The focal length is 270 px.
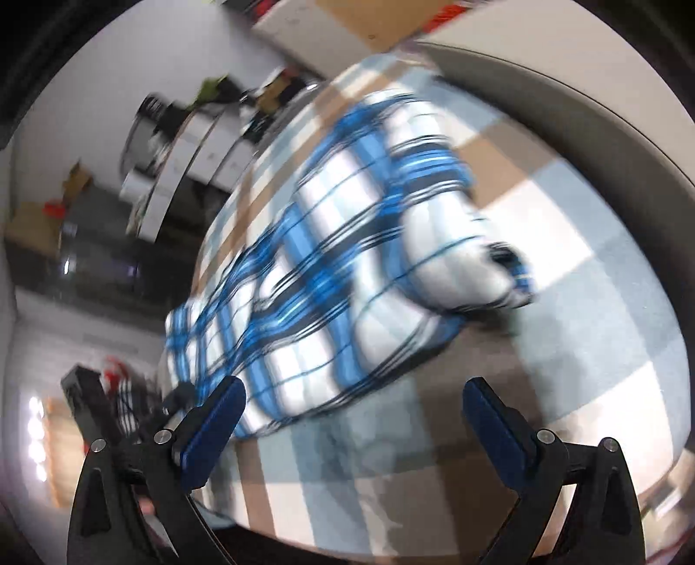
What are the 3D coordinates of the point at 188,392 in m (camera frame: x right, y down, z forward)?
(-0.202, 0.110, 0.263)

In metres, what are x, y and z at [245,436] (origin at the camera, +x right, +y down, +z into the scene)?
(-0.112, 0.136, 0.228)

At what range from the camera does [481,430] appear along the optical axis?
0.311 feet

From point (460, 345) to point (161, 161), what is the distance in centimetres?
166.0

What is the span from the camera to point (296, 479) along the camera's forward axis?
187mm

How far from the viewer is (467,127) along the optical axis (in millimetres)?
168

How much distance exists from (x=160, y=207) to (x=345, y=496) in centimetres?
172.0

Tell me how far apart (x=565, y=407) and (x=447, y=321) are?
0.076 metres

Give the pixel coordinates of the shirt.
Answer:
(348,244)

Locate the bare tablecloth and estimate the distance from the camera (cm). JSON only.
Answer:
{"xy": [587, 304], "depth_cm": 9.5}

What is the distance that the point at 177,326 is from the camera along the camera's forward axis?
1.198 ft

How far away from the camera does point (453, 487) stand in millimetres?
112

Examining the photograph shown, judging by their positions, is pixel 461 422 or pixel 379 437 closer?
pixel 461 422

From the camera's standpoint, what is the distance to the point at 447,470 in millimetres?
118

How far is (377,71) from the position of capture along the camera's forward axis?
297mm

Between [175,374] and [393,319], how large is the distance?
38.6 cm

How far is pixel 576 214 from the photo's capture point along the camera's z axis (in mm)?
106

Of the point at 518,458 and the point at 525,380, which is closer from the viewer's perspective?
the point at 518,458
